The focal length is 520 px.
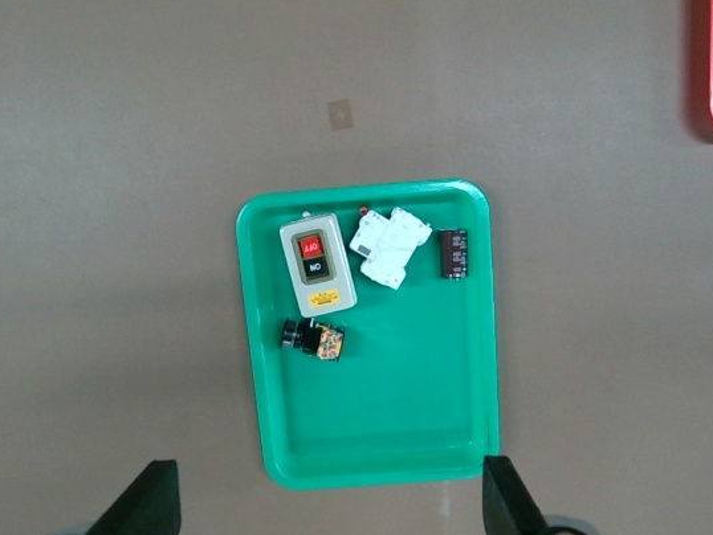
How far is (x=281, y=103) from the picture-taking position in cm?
54.7

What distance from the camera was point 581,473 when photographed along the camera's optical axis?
0.596 metres

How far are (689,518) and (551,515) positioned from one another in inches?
6.50

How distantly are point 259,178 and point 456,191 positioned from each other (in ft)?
0.693

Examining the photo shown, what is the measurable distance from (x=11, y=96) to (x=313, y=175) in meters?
0.334

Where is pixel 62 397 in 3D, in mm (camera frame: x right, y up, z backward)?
(-343, -153, -600)

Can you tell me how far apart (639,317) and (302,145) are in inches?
16.53

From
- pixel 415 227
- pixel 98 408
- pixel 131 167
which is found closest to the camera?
pixel 415 227

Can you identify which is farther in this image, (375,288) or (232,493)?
(232,493)

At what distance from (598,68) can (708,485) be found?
0.500 metres

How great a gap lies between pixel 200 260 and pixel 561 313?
1.334ft

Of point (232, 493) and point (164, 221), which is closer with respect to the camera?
point (164, 221)

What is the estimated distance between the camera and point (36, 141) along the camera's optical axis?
559 millimetres

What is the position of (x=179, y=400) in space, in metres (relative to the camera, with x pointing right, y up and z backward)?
(-0.205, -0.155, -0.596)

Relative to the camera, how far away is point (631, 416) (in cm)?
58.4

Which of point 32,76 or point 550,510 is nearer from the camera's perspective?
point 32,76

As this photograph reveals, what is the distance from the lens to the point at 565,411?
586 mm

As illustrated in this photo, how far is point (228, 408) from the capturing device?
0.596 metres

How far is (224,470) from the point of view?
607 mm

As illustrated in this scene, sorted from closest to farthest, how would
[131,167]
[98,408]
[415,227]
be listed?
[415,227], [131,167], [98,408]

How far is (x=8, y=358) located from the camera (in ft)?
1.951

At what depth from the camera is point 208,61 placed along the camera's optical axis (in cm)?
54.3

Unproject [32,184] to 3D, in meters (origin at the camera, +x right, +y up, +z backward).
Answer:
(-0.355, 0.091, -0.566)
